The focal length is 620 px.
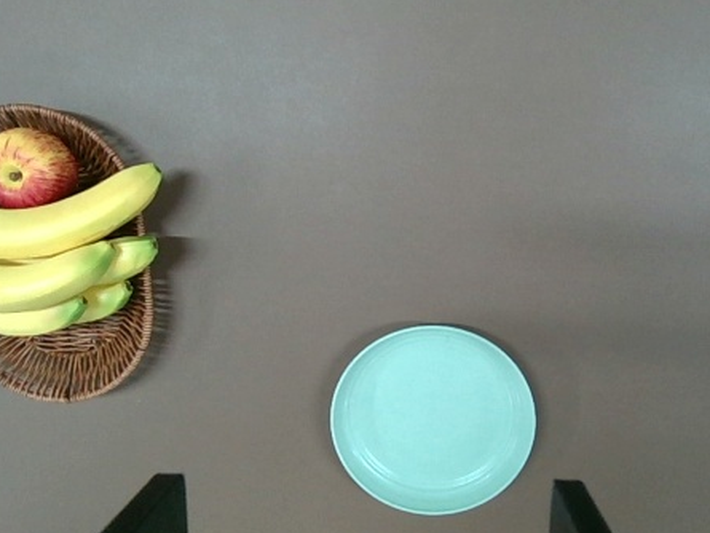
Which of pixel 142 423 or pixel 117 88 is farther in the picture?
pixel 142 423

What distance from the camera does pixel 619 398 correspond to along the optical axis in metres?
0.59

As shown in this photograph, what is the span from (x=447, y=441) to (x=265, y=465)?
193 mm

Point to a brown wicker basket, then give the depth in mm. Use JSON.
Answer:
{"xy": [53, 364], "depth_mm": 639}

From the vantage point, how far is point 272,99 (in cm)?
57.8

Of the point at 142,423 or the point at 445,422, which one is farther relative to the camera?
the point at 142,423

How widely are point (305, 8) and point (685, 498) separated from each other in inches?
23.86

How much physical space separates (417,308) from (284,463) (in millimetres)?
218

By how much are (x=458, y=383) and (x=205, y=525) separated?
320 mm

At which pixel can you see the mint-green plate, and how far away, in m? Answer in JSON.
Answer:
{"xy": [433, 418], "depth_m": 0.613}

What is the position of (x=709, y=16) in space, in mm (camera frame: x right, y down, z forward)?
(309, -219, 516)

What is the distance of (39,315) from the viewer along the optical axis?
54.8 cm

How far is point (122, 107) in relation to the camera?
0.60m

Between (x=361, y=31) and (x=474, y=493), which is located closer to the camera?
(x=361, y=31)

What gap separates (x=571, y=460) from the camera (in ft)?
2.00

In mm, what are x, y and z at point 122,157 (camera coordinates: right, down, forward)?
(-218, -103, 605)

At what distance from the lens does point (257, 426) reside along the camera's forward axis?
645 mm

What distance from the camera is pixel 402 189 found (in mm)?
579

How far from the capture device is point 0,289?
0.53 meters
